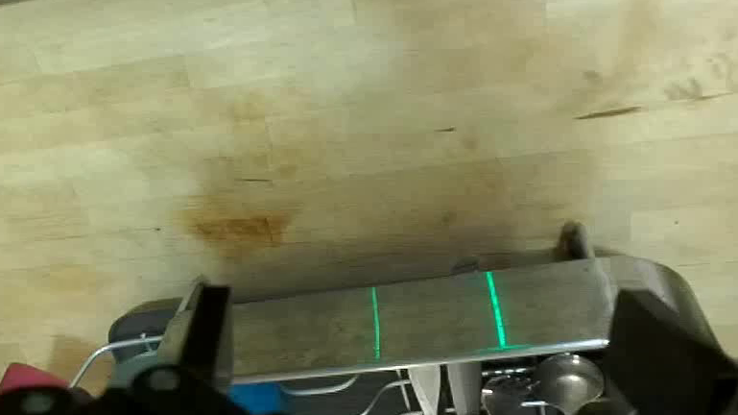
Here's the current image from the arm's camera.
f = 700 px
which nearer the spot at (x=350, y=9) or the spot at (x=107, y=176): spot at (x=350, y=9)
the spot at (x=674, y=231) z distance from camera (mm): 447
depth reading for the spot at (x=1, y=58) (mm): 412
the spot at (x=292, y=306) camera distance (mm): 408
camera range to the spot at (x=7, y=199) (mm): 468
